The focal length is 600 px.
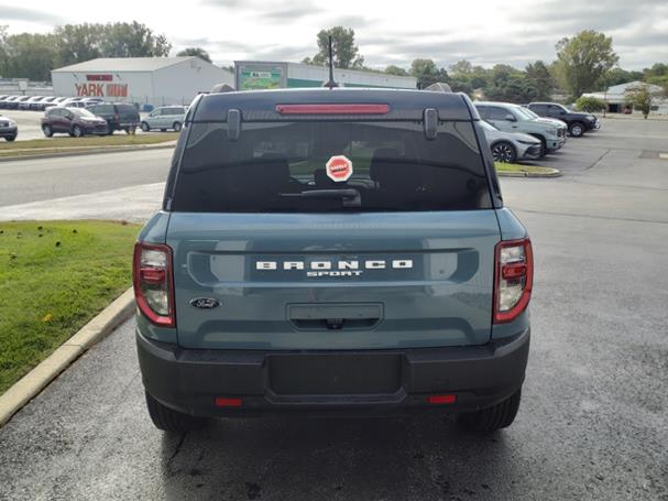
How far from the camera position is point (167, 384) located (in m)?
2.69

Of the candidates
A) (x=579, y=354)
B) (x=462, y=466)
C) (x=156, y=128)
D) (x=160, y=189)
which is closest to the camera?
(x=462, y=466)

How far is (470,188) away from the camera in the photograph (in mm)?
2742

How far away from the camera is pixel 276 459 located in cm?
319

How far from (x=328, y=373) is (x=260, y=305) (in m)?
0.43

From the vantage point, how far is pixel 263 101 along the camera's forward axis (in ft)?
9.39

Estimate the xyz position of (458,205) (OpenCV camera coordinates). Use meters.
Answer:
(0.56, -0.20, 2.69)

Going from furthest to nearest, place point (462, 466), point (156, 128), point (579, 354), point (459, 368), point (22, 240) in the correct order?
point (156, 128) → point (22, 240) → point (579, 354) → point (462, 466) → point (459, 368)

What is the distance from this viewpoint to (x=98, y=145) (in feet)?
79.9

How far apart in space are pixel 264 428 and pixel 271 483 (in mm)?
571

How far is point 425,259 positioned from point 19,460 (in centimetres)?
247

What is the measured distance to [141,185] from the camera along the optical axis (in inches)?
563

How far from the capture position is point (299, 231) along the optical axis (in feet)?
8.40

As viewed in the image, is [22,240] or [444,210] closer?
[444,210]

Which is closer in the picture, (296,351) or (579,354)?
(296,351)

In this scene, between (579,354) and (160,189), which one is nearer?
(579,354)

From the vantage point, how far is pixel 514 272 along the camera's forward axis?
272 centimetres

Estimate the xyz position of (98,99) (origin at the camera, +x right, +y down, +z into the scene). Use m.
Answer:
(-23.42, -15.00, 59.34)

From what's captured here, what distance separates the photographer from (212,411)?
2719 millimetres

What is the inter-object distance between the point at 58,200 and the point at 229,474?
1038cm

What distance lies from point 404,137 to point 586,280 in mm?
4777

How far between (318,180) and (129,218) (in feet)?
26.1

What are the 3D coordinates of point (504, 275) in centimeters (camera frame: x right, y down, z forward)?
(77, 11, 269)
